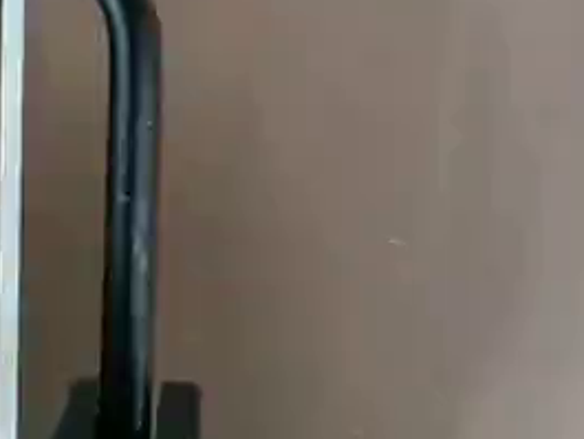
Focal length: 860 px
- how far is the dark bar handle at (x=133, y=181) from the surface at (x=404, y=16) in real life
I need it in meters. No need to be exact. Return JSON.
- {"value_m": 0.17}
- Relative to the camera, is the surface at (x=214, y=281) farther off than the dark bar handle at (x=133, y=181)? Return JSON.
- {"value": true}
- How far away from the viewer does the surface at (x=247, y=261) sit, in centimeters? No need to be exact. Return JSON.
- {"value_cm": 29}
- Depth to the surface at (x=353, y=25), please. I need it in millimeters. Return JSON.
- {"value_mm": 273}
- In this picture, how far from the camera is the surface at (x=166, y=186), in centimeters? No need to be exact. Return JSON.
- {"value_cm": 28}
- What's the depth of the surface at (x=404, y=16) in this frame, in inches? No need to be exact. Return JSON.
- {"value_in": 11}
